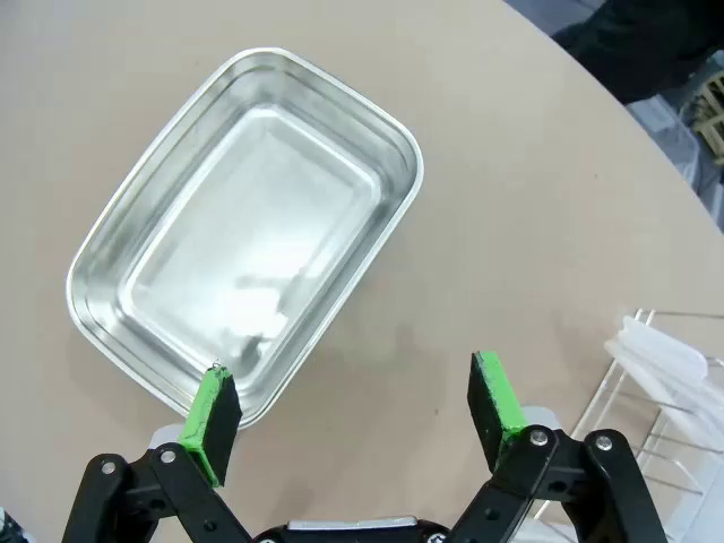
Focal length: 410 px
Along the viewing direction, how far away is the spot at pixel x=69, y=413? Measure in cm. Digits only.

21

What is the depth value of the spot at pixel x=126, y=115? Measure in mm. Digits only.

248

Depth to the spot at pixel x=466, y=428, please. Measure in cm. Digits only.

25

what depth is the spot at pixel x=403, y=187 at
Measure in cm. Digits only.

25

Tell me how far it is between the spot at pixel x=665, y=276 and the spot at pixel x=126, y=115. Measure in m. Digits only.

0.46

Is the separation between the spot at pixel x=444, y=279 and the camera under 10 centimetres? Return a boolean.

False

